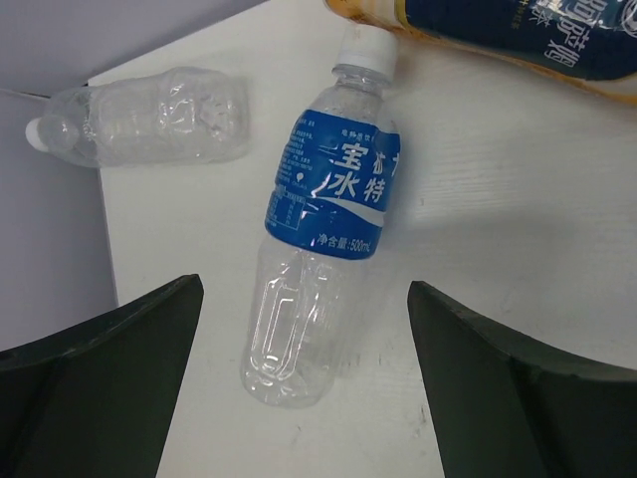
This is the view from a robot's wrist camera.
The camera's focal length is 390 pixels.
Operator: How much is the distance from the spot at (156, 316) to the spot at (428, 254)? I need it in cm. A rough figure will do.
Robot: 17 centimeters
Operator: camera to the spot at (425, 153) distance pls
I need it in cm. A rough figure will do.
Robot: 23 centimeters
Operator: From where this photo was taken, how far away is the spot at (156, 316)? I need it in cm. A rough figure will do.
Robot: 11 centimeters
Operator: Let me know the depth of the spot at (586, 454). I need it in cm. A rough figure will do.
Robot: 6 centimeters
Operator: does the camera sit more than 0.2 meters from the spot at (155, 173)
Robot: yes
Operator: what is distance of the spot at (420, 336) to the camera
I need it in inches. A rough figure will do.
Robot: 5 inches
